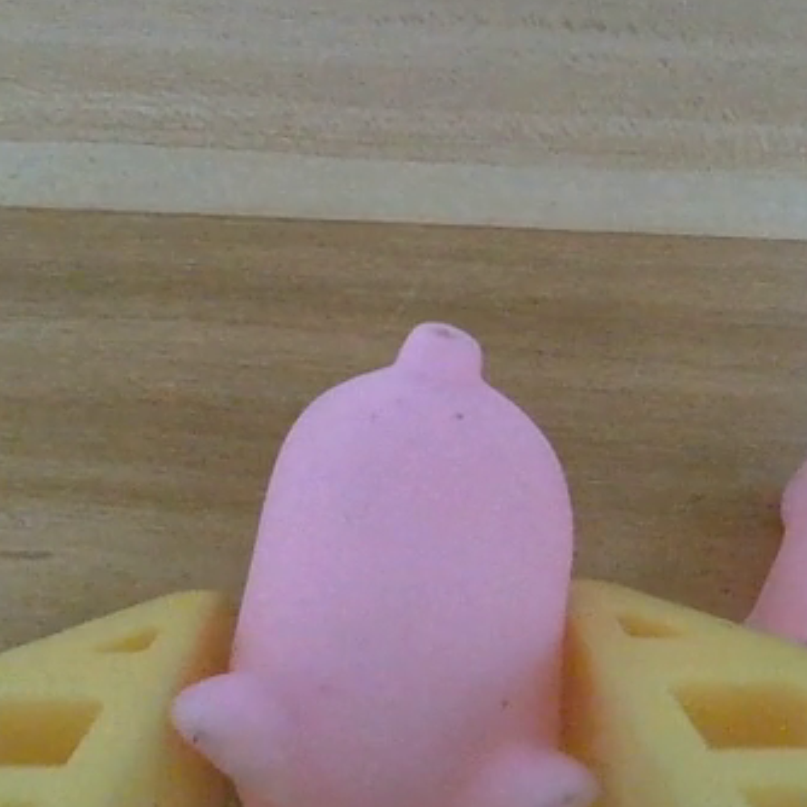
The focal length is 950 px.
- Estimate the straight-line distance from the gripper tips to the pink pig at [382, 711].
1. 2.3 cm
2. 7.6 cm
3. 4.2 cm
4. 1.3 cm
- 1
